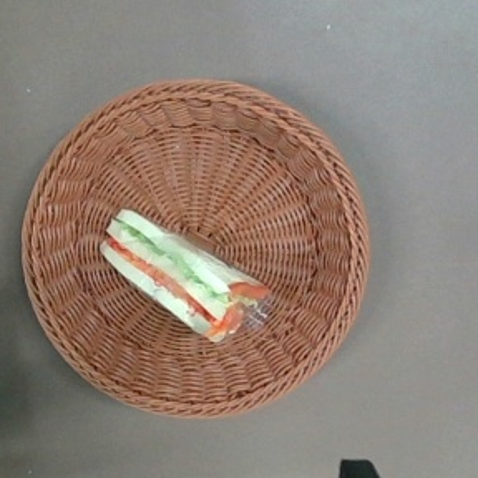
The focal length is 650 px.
### From this photo, how wide is the basket located at (x=307, y=173)? Answer in a sentence.
The breadth of the basket located at (x=307, y=173) is about 29.2 cm.

### i need the depth for the basket located at (x=307, y=173)
Answer in a sentence.
The distance between the lens and the basket located at (x=307, y=173) is 54.6 cm.

